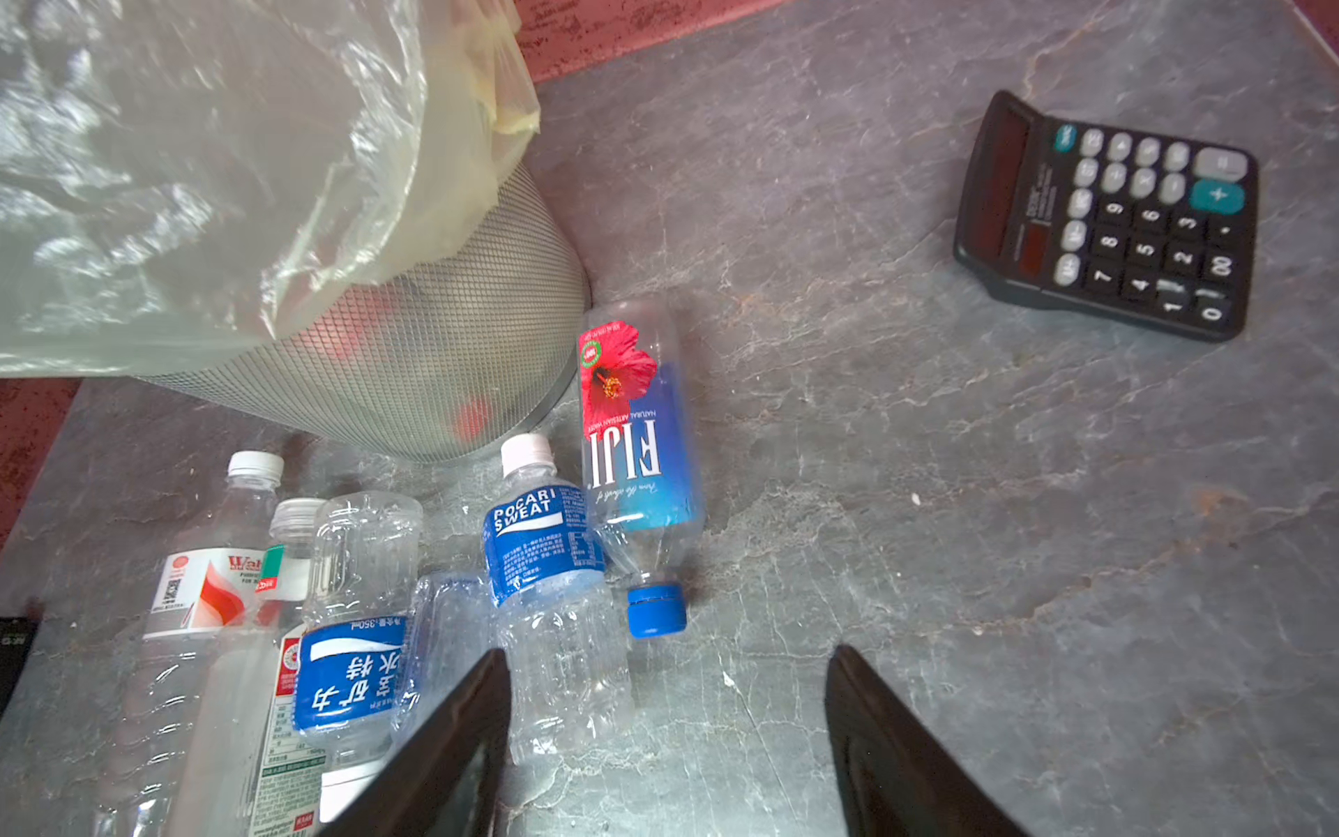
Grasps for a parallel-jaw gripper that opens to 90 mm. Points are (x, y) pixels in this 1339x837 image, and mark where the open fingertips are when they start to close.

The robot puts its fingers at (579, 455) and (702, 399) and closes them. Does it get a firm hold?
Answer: Yes

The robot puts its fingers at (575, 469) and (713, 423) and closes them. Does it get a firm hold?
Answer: Yes

